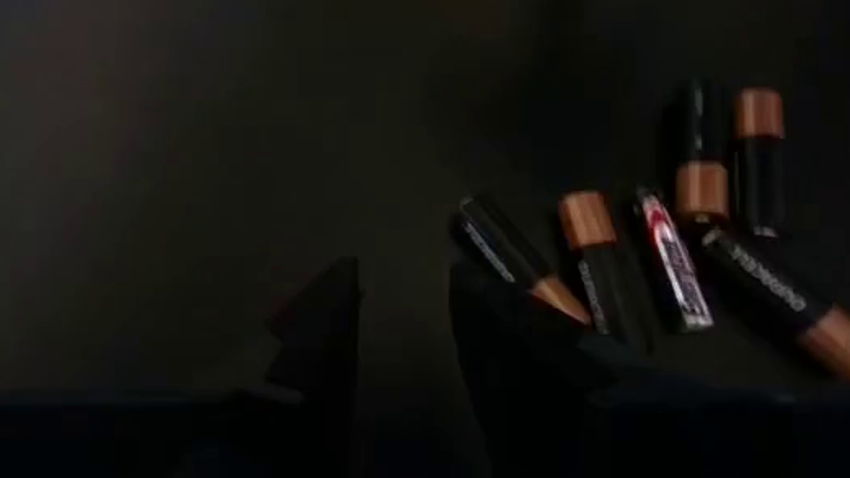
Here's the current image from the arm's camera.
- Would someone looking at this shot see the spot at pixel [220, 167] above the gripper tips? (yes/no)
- Yes.
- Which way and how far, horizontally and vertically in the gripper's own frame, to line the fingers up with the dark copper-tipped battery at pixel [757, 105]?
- The alignment correction needed for the dark copper-tipped battery at pixel [757, 105] in gripper coordinates is 11.9 cm to the right and 2.3 cm up.
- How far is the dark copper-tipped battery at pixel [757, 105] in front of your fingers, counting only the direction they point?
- The remaining forward travel before the fingers are even with the dark copper-tipped battery at pixel [757, 105] is 7.0 cm.
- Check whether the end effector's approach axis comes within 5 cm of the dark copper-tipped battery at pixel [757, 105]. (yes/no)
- No.
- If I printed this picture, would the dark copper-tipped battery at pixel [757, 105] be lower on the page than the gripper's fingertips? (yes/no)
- No.
